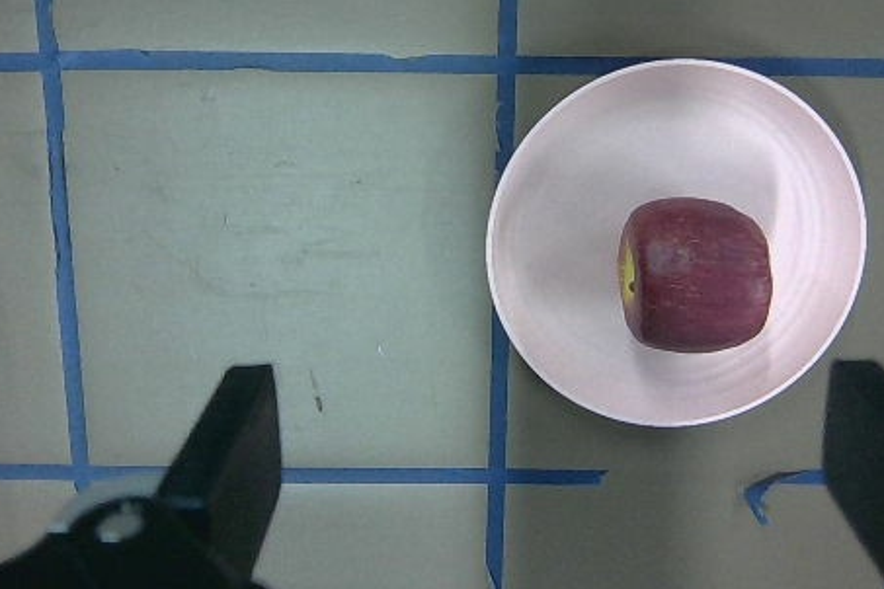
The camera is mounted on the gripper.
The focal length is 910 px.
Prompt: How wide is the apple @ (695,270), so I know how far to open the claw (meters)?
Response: 0.072 metres

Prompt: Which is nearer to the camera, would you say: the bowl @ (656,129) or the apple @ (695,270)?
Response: the apple

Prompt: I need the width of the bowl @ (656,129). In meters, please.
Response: 0.196 metres

